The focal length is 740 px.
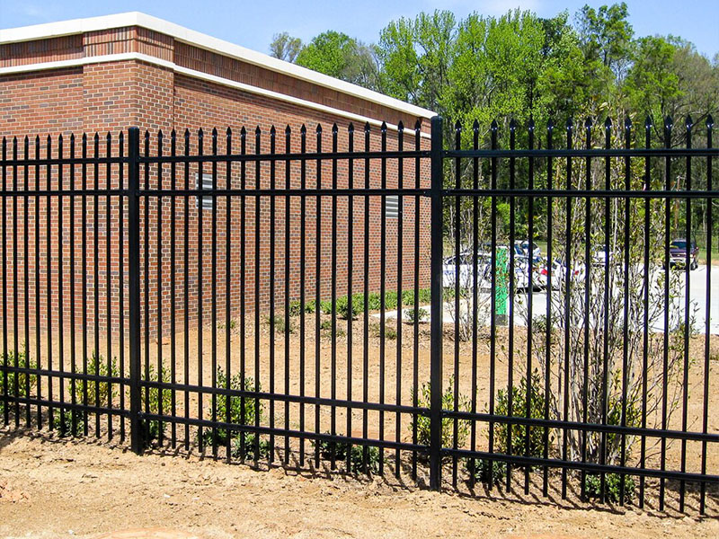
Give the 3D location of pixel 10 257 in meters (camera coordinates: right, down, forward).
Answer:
(-5.39, -0.19, 11.39)

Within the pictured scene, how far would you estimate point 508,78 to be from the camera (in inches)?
1572

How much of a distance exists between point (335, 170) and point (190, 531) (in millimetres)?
2394

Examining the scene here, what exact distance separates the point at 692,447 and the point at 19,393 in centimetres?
570

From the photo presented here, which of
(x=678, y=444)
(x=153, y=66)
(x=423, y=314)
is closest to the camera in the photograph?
(x=678, y=444)

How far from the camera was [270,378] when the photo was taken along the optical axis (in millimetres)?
5031

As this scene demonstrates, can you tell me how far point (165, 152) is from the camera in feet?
34.4

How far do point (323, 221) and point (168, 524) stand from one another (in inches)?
438

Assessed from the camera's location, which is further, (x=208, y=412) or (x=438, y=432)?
(x=208, y=412)

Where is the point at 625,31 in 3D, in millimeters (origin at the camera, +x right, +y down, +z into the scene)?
(15420, -13803, 42875)

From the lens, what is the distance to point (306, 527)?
4191 millimetres

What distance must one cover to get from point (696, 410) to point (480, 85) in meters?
35.1

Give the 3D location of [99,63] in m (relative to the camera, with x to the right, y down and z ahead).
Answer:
(-3.99, -3.17, 11.34)

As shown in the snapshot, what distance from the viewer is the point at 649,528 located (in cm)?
420

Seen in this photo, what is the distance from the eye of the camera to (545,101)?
4022cm

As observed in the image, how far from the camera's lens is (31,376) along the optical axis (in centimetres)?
778

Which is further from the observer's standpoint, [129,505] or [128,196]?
[128,196]

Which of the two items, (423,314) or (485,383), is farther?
(423,314)

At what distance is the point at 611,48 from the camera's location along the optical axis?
43250 mm

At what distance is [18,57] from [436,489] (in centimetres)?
1086

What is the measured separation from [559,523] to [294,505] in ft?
5.18

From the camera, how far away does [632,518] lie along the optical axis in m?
4.32

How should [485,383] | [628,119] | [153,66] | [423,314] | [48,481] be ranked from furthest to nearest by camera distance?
[423,314]
[153,66]
[485,383]
[48,481]
[628,119]
